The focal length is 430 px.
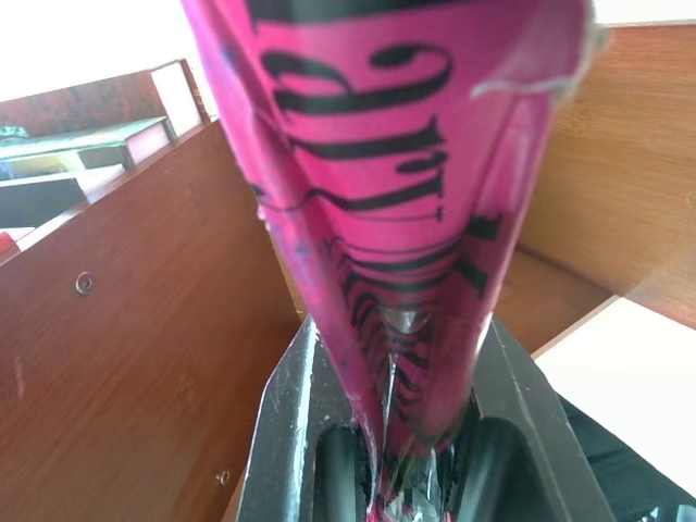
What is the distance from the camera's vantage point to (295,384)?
0.069 meters

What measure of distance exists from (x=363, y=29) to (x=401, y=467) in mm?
59

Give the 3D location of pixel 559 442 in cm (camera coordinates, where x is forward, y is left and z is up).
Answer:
(6.1, -3.0, -2.6)

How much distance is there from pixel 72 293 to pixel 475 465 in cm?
27.7

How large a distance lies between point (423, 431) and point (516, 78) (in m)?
0.047

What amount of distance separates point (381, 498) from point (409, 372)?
1.00 inches

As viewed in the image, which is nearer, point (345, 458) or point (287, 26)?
point (287, 26)

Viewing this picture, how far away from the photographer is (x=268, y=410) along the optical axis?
6.7cm

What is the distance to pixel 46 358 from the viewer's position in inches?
9.76

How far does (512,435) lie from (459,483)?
0.013 m

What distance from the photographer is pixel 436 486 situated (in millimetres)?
66

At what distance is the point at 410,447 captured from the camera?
63 mm

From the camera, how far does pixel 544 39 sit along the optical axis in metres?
0.041

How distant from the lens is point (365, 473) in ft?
0.226

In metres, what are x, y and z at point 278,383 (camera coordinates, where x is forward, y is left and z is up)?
(0.071, 0.012, -0.020)

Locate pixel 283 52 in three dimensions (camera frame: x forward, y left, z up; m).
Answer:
(0.042, 0.006, 0.021)

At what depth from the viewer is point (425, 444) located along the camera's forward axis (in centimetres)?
6.2

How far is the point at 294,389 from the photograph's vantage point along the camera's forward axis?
0.221 feet
